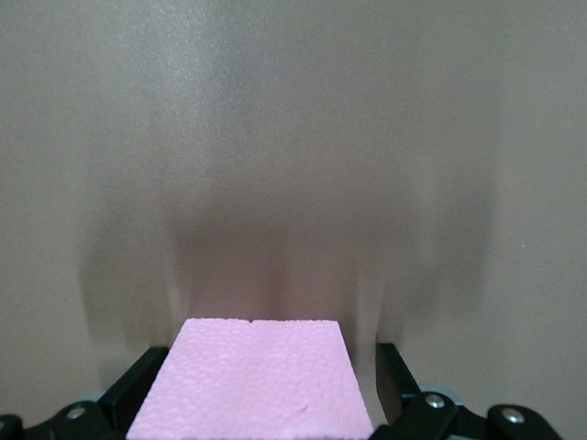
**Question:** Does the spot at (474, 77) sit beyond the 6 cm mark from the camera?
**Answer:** Yep

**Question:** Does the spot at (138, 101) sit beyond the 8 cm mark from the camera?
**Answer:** Yep

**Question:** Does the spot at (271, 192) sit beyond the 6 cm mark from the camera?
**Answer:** Yep

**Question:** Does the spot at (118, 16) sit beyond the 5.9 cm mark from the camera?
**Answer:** Yep

